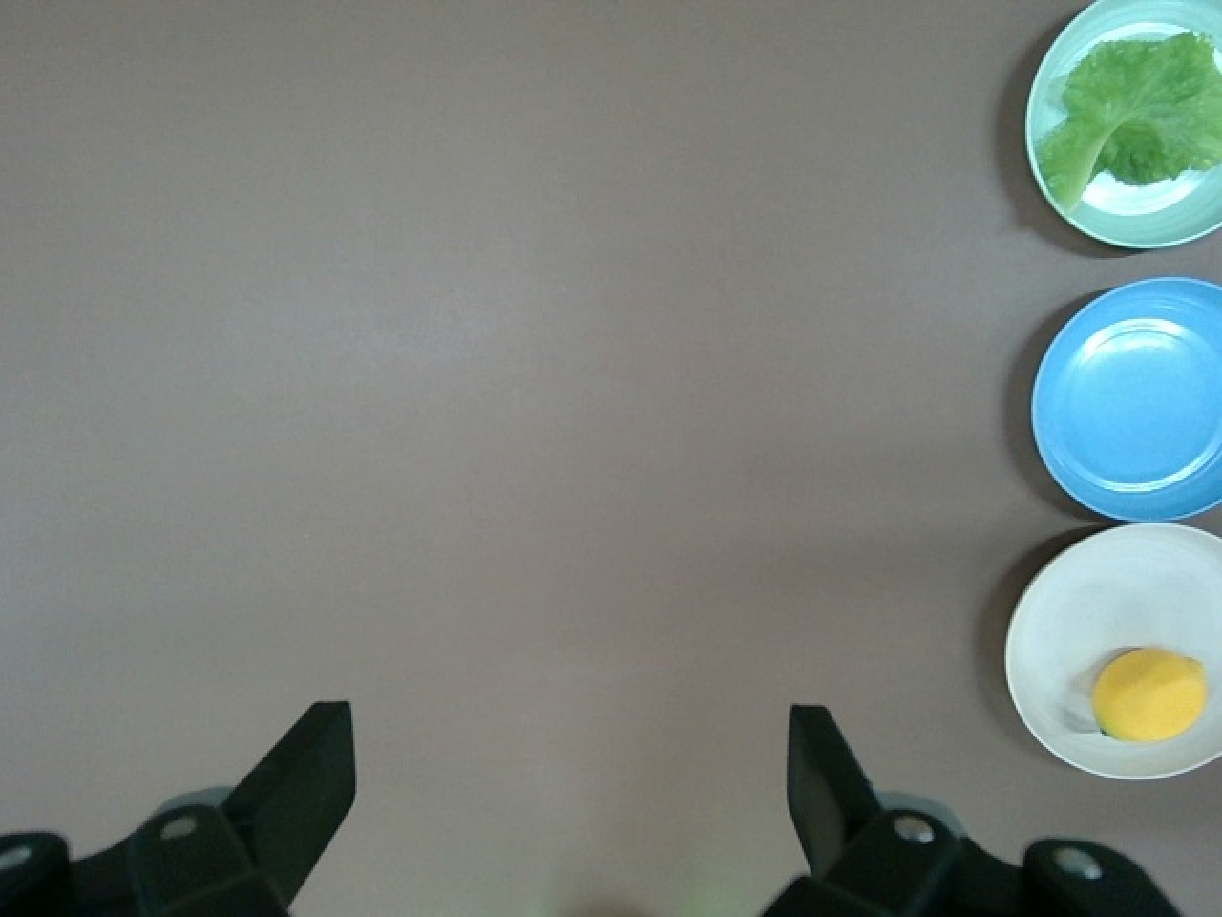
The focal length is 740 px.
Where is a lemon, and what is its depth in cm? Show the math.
Pixel: (1148, 692)
Edge pixels: (1150, 648), (1150, 742)
Size in the image = 742 - 648 = 94 px
Actual size ~ 7.6 cm
Distance from the camera = focal length * actual size / size in the image = 740 * 7.6 / 94 = 59.8 cm
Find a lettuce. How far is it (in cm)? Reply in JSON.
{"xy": [1137, 119], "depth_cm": 57.7}
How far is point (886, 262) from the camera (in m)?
0.615
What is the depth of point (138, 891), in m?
0.095
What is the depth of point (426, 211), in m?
0.629
